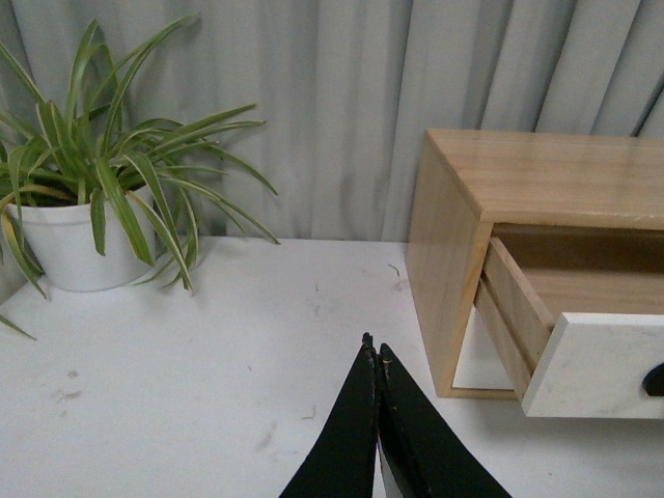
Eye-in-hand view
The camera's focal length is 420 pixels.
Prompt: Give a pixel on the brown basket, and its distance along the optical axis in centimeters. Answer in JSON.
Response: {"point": null, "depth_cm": null}

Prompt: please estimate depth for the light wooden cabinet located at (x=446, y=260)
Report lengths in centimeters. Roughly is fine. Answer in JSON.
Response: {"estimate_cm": 40}

